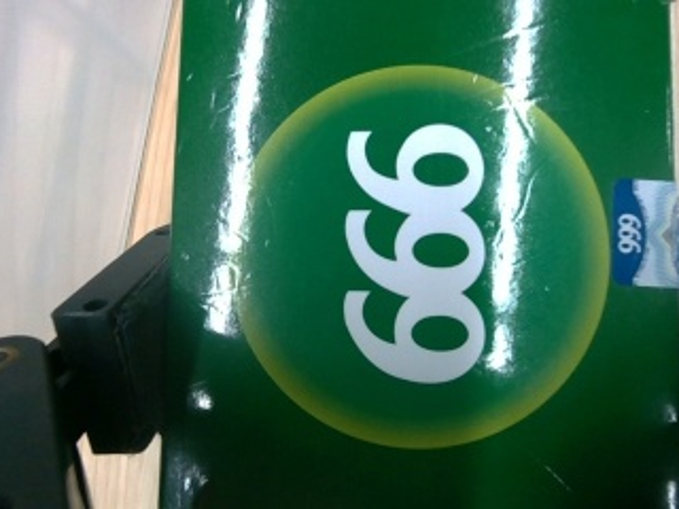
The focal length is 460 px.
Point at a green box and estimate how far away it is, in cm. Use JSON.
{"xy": [423, 355], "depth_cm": 6.7}
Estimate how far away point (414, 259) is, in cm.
6.7
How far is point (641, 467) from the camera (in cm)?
6.6
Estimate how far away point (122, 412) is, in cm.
6.7
